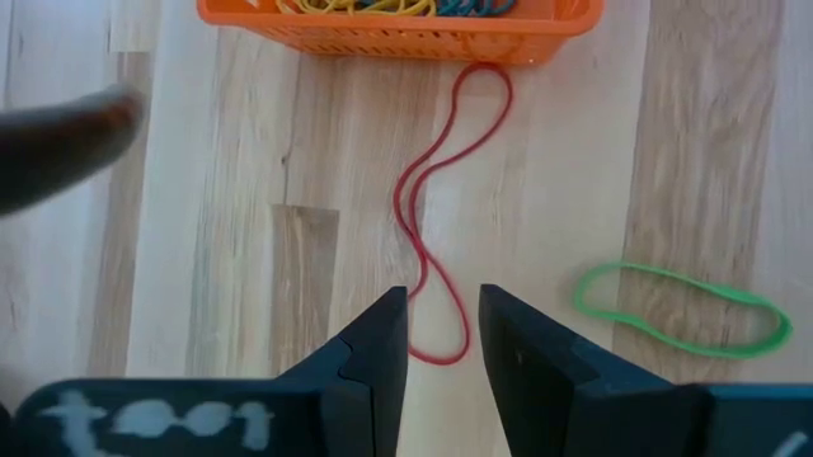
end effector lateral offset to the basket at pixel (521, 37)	2.8 centimeters right.
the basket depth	13.9 centimeters.
